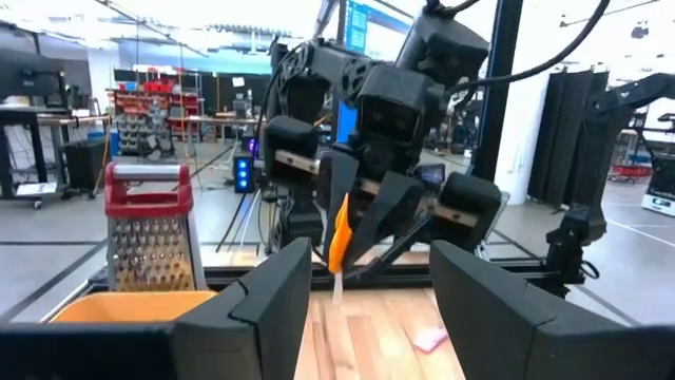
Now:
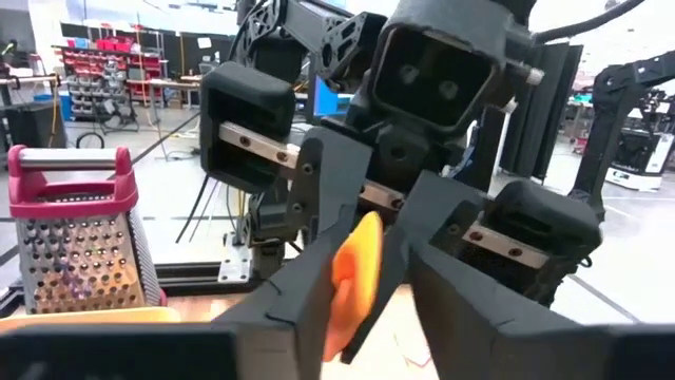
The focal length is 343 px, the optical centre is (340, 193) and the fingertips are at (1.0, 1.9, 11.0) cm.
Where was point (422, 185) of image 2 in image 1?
[387, 178]
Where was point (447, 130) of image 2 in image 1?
[407, 145]
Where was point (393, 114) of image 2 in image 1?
[373, 138]
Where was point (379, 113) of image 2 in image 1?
[365, 138]
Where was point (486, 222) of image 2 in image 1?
[439, 202]
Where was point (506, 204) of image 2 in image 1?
[446, 188]
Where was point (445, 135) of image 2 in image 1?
[406, 148]
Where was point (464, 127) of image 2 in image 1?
[419, 143]
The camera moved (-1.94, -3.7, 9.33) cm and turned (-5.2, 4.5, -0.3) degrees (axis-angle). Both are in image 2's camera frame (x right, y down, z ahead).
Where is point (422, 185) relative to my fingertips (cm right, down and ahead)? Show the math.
Match in image 1: (387, 178)
Lens distortion: small
Without the rotation = (387, 178) rotated by (5.2, -4.5, 0.3) degrees = (360, 147)
Parallax in x = 360 - 422 = -62 px
Pixels from centre = 360 - 340 = 20 px
Depth = (focal length * move right - pixels from centre * move ahead) / parallax = (343 * (-1.94) - 20 * 9.33) / (-62) = (-665.42 - 186.6) / (-62) = -852.02 / (-62) = 13.7 cm
Right of the camera = (x - centre x) * depth / focal length = (422 - 340) * 13.7 / 343 = 3.3 cm
Down from the camera = (y - centre y) * depth / focal length = (185 - 193) * 13.7 / 343 = -0.3 cm
Offset = (right, down, depth) - fingertips = (3.3, -0.3, 13.7) - (1.0, 1.9, 11.0) = (2.3, -2.2, 2.7) cm
If I closed now, would that point be between the fingertips? no
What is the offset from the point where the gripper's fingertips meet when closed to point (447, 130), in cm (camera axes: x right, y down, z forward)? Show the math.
Match in image 1: (407, 145)
Lens distortion: small
Without the rotation = (407, 145) rotated by (5.2, -4.5, 0.3) degrees = (381, 114)
Parallax in x = 381 - 447 = -66 px
Pixels from centre = 381 - 340 = 41 px
Depth = (focal length * move right - pixels from centre * move ahead) / parallax = (343 * (-1.94) - 41 * 9.33) / (-66) = (-665.42 - 382.53) / (-66) = -1047.95 / (-66) = 15.9 cm
Right of the camera = (x - centre x) * depth / focal length = (447 - 340) * 15.9 / 343 = 5.0 cm
Down from the camera = (y - centre y) * depth / focal length = (130 - 193) * 15.9 / 343 = -2.9 cm
Offset = (right, down, depth) - fingertips = (5.0, -2.9, 15.9) - (1.0, 1.9, 11.0) = (4.0, -4.8, 4.9) cm
If I closed now, would that point be between the fingertips? no
